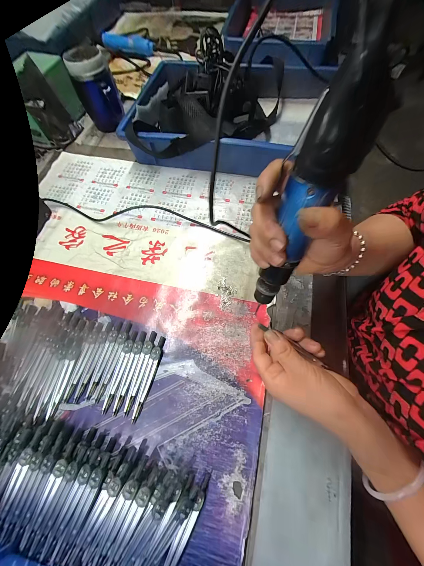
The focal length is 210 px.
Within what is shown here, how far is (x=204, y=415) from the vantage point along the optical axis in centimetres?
27.9

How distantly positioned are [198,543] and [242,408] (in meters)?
0.139

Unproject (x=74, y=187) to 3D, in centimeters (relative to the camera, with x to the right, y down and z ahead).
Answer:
(-29.4, -20.5, 45.3)

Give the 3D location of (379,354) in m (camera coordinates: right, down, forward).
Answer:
(0.187, 0.080, 0.236)

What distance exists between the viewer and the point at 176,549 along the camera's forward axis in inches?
8.92

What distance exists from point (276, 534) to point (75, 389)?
29.1 cm

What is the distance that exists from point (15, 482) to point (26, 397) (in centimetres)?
9.2

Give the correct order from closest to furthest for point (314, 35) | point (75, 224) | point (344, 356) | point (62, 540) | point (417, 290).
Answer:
point (417, 290)
point (62, 540)
point (344, 356)
point (75, 224)
point (314, 35)

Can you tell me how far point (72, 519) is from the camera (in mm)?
233

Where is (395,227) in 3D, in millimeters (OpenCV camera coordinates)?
(242, -73, 278)

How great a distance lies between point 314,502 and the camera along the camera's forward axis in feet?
0.754

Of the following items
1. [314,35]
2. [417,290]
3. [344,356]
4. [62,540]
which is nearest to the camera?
[417,290]

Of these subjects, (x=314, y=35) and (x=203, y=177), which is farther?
(x=314, y=35)

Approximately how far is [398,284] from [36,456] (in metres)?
0.449

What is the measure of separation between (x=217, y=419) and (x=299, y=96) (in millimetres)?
695

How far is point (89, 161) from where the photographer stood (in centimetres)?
48.2

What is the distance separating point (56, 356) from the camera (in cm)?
30.7

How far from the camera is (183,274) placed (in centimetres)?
36.6

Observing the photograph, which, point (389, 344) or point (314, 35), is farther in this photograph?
point (314, 35)

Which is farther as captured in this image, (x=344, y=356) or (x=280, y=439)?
(x=344, y=356)

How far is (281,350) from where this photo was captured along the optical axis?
9.29 inches

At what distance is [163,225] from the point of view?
408 mm

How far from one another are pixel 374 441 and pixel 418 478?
0.050 m
